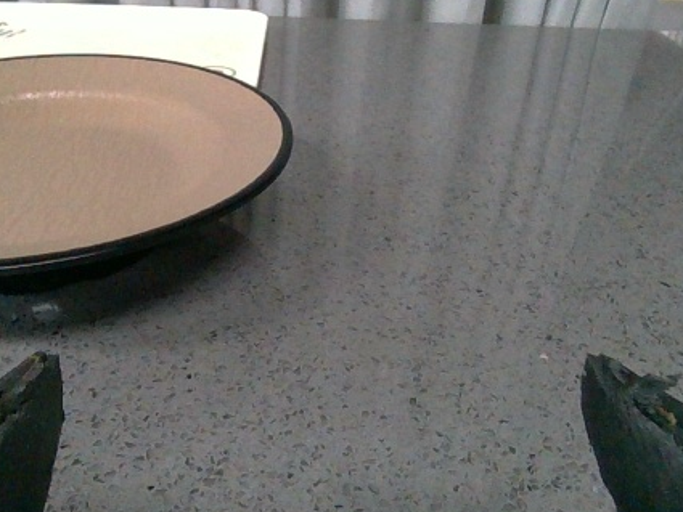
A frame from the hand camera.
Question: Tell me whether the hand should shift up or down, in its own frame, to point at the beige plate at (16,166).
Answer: down

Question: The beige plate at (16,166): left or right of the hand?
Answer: left

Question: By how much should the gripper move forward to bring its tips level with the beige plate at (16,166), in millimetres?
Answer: 205 mm

